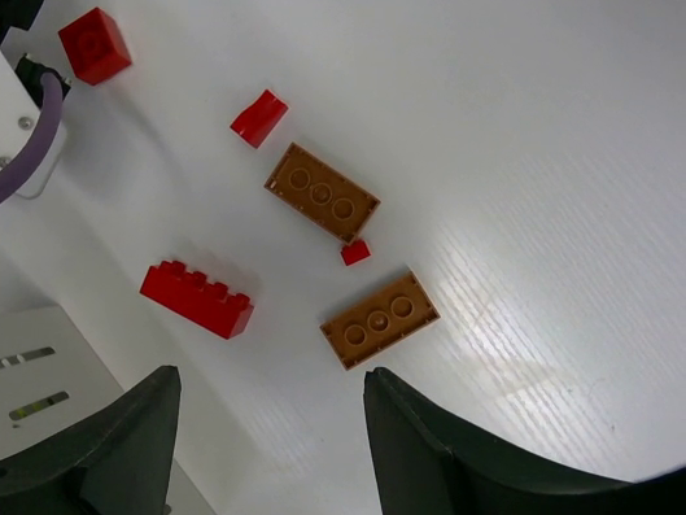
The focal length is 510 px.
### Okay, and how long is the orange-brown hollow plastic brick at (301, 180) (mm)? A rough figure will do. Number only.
63

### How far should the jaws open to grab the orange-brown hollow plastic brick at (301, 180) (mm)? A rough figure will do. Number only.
31

